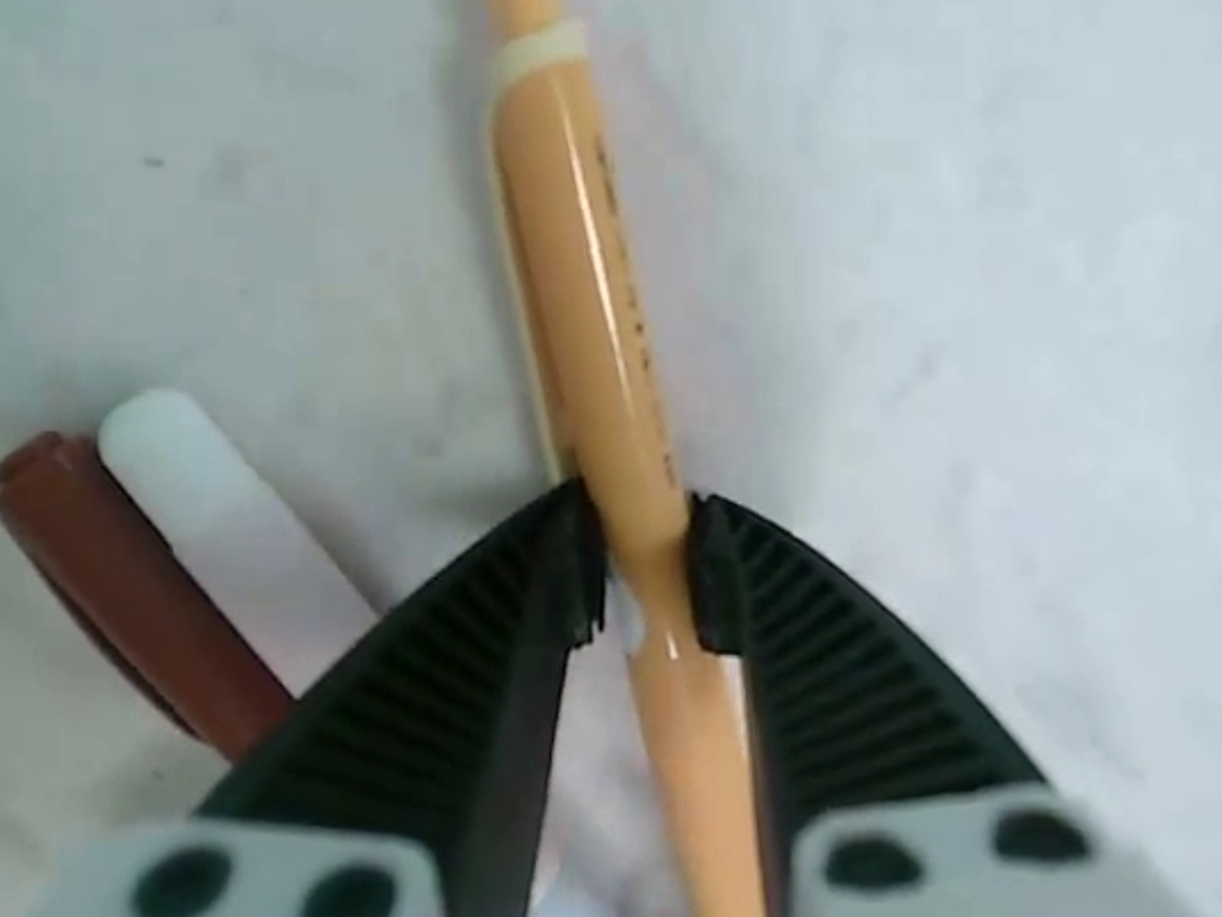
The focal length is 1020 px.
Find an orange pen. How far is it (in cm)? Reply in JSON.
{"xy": [573, 258], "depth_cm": 12.3}
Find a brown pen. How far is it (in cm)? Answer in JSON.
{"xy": [115, 587], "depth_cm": 12.7}
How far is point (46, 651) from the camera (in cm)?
13.9
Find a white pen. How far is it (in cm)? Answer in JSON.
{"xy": [220, 516], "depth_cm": 13.0}
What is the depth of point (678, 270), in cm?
13.1
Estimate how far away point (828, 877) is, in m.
0.075
